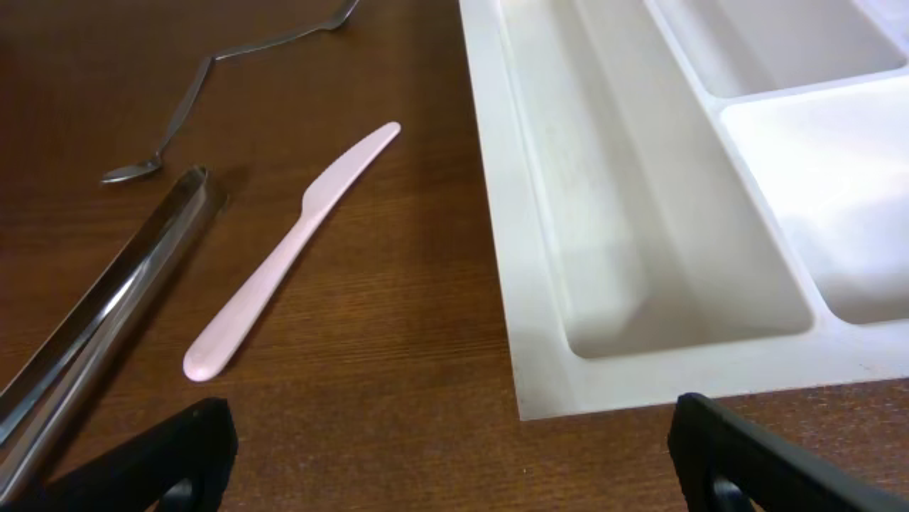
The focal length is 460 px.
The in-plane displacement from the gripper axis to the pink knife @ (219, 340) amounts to 11.2 centimetres to the left and 5.9 centimetres down.
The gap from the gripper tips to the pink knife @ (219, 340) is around 16.6 centimetres.
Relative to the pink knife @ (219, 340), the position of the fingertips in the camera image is lower.
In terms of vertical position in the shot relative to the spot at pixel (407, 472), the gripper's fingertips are further up.
